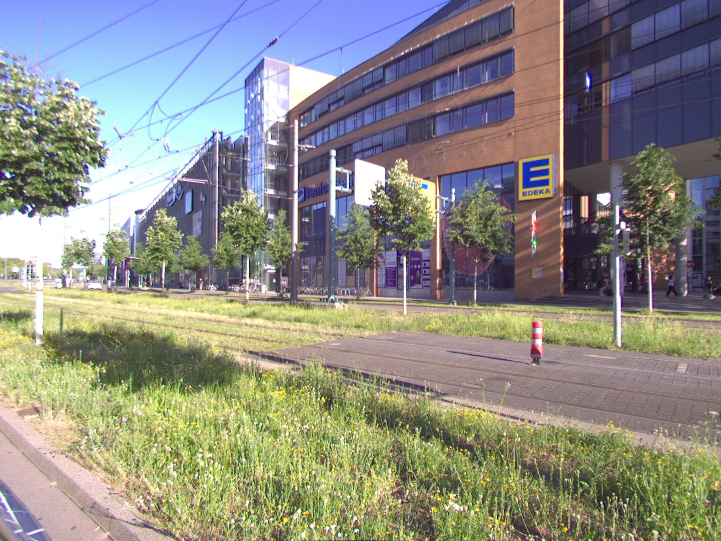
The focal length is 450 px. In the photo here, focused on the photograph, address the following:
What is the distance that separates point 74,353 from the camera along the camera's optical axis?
773cm

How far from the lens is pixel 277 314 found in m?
19.0

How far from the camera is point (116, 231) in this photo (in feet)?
134

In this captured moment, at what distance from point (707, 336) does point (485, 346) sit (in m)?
5.44

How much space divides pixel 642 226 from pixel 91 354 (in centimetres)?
2429

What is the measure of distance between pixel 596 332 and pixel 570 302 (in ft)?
66.6

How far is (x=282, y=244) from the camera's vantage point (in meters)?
42.3

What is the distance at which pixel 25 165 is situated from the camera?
8.00m

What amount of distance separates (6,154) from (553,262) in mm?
31288

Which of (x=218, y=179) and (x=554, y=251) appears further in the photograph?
(x=218, y=179)

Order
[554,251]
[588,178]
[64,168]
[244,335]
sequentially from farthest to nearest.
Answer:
[588,178]
[554,251]
[244,335]
[64,168]

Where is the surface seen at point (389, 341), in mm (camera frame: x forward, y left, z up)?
(12385, -784, -1886)

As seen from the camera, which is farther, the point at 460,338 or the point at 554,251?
the point at 554,251

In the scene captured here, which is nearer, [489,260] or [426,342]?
[426,342]

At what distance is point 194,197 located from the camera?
79438 millimetres

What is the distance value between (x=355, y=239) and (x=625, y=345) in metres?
25.7

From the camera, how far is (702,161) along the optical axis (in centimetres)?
3204

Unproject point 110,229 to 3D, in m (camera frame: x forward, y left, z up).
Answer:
(43.54, 24.34, 3.87)

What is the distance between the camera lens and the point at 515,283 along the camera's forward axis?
110 feet

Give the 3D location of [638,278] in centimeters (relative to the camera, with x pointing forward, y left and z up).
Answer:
(3760, -2308, -69)

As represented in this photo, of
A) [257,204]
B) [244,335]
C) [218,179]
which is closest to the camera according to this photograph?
[244,335]

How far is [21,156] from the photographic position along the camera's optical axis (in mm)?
7726

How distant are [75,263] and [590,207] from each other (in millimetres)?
60715
